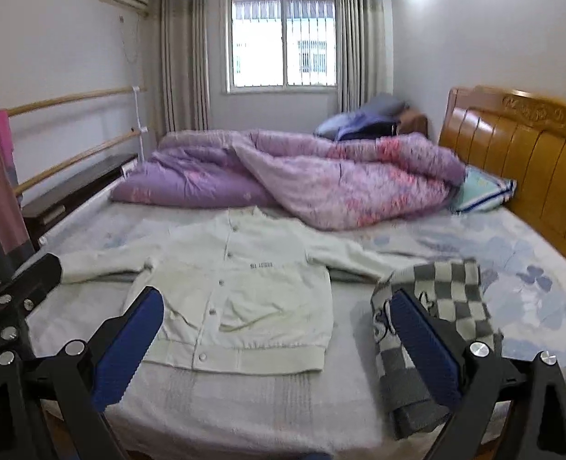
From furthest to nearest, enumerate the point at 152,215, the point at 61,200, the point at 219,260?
the point at 61,200 → the point at 152,215 → the point at 219,260

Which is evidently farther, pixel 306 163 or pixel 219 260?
pixel 306 163

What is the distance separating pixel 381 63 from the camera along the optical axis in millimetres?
3006

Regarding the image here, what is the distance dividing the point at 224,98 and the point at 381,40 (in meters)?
2.170

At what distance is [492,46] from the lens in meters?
1.162

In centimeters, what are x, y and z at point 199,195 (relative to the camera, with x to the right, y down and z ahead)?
(-35.3, -14.4, 116.4)

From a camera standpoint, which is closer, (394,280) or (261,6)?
(394,280)

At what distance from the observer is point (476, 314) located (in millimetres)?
490

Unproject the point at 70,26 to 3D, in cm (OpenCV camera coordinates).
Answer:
(-188.1, -175.4, 147.2)

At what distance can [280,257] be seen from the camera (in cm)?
83.8

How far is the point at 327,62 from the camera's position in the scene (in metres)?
3.133

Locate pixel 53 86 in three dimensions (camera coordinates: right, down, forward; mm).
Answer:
(-1894, -1145, 1541)

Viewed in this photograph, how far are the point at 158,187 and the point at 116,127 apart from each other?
2.031 meters

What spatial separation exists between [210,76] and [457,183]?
312.6cm

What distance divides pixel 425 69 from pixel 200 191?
2.464 m

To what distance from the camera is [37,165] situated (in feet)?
4.993

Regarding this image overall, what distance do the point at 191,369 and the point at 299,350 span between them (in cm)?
22.3

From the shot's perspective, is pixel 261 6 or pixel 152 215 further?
pixel 261 6

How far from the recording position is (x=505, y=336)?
512 millimetres

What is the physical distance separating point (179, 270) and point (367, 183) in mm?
767

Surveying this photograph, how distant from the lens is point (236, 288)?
71.5 cm

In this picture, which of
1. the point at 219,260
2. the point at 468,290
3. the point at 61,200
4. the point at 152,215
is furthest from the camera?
the point at 61,200

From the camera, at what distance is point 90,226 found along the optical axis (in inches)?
39.06
